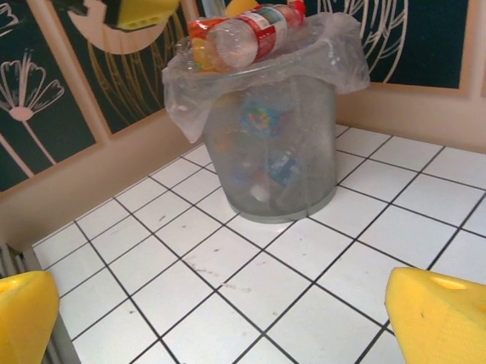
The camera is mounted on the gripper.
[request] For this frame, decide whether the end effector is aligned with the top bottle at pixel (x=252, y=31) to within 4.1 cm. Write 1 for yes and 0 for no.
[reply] 0
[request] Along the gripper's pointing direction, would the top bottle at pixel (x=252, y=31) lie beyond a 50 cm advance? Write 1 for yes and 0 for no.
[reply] 0
